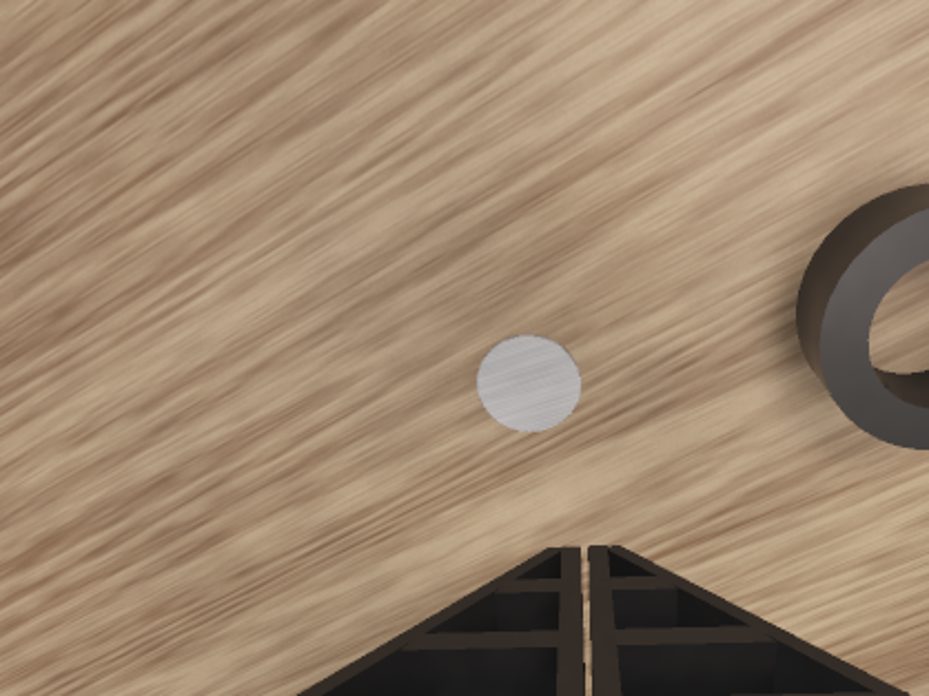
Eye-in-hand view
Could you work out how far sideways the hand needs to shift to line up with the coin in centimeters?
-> left 1.1 cm
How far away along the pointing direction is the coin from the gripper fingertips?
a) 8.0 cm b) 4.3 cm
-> a
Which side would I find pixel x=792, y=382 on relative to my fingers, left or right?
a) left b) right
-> b
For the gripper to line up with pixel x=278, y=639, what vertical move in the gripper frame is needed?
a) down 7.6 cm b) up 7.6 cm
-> a
